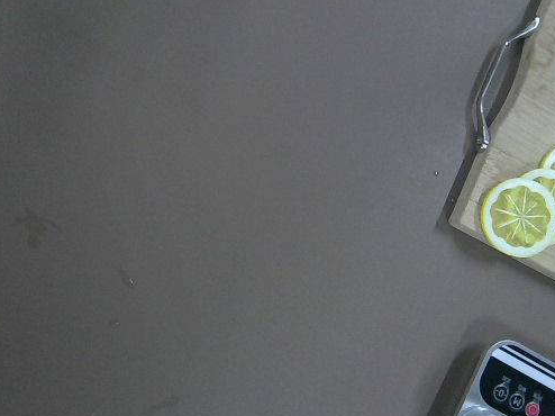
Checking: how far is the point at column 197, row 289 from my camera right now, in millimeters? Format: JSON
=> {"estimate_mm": 362}
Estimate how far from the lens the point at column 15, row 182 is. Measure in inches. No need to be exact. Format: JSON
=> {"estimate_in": 14}
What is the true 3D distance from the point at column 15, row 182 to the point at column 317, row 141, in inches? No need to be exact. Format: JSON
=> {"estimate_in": 8}
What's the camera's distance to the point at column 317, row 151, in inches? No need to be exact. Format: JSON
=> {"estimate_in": 15}
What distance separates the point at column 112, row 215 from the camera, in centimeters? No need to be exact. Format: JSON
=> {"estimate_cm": 35}
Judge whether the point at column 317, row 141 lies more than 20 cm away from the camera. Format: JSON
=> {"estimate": true}
